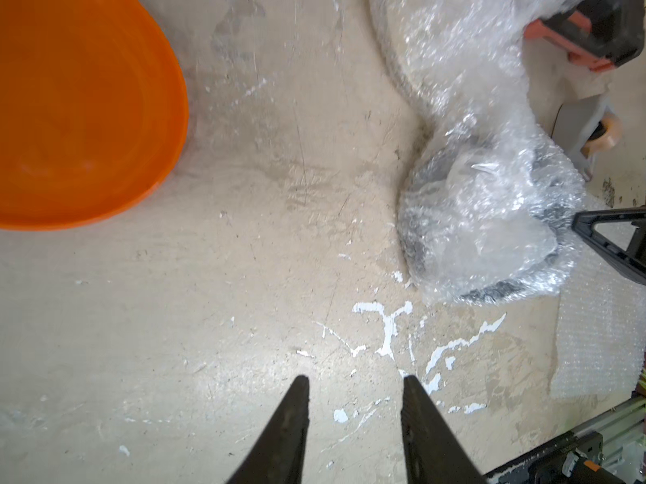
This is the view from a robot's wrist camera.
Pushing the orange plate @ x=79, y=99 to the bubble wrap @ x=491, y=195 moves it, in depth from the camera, farther
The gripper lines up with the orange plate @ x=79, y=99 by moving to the left.
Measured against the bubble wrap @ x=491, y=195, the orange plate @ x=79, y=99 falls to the left in the image.
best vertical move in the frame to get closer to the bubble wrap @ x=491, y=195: up
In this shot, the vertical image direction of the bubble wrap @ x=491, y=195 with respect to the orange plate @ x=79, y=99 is down.
